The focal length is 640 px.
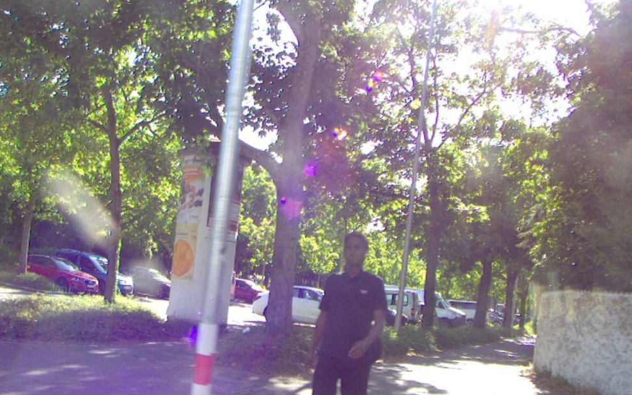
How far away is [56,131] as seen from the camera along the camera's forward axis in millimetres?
14220

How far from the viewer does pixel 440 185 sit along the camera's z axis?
716 inches

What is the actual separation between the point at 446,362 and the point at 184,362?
6571mm

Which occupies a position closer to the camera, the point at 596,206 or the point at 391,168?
the point at 596,206

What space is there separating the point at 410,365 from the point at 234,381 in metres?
4.88

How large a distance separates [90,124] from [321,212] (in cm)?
892

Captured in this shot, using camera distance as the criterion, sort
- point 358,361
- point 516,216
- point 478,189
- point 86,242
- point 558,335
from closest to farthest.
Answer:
point 358,361 → point 558,335 → point 516,216 → point 478,189 → point 86,242

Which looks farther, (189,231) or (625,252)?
(189,231)

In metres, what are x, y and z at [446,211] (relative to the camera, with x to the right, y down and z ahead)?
(3.56, 0.44, 18.66)

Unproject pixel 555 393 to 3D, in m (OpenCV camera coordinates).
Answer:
(3.60, 2.90, 10.04)

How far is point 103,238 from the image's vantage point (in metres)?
44.8

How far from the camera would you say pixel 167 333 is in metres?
11.1

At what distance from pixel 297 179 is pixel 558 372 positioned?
5.64 meters

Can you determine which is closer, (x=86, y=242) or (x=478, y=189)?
(x=478, y=189)

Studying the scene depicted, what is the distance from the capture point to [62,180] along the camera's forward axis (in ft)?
84.9

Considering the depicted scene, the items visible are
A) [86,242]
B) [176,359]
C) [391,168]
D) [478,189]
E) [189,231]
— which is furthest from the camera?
[86,242]

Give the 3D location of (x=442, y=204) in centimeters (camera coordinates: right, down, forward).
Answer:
(344, 25, 1856)

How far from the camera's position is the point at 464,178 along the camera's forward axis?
857 inches

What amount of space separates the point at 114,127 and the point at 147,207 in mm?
28004

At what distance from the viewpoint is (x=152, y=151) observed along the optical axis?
1524 cm

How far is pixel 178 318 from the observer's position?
526 inches

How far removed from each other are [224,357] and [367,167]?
12236 mm

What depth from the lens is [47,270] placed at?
26.5 metres
